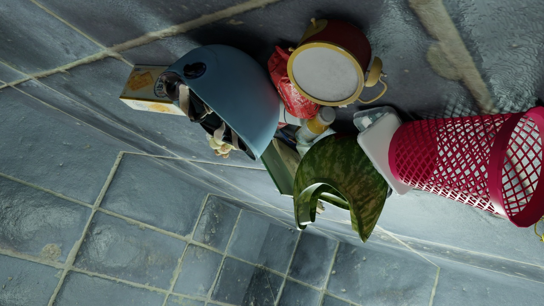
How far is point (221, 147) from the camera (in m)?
1.076
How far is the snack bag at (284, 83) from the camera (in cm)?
72.6
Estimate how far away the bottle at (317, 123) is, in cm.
91.1
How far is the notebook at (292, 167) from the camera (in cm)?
116.6
